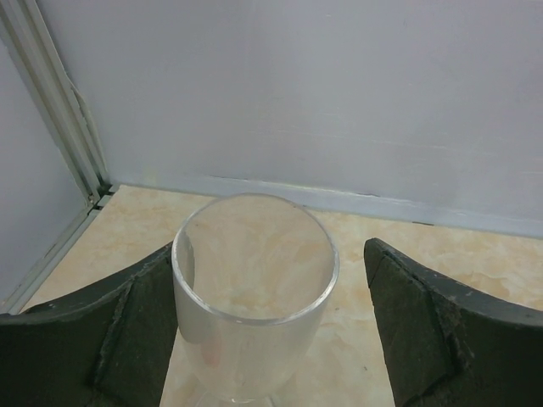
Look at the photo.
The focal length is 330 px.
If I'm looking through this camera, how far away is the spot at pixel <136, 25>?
~344 mm
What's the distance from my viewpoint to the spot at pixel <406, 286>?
~100 mm
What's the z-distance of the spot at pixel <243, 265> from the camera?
~150 mm
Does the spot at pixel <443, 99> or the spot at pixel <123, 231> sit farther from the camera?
the spot at pixel <123, 231>
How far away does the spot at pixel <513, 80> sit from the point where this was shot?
~317 mm
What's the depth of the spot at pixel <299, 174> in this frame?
~438 mm
